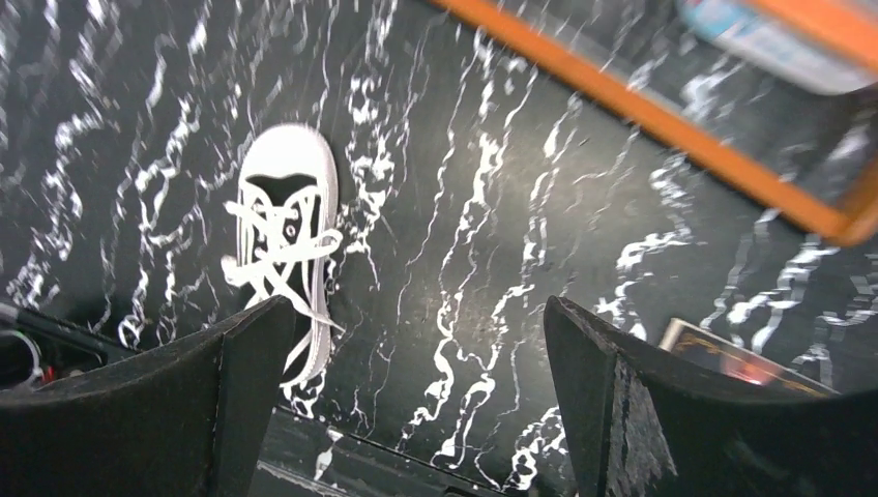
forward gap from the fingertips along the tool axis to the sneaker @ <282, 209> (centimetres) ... 21
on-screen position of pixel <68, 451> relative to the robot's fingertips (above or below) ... below
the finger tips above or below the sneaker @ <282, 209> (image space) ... below
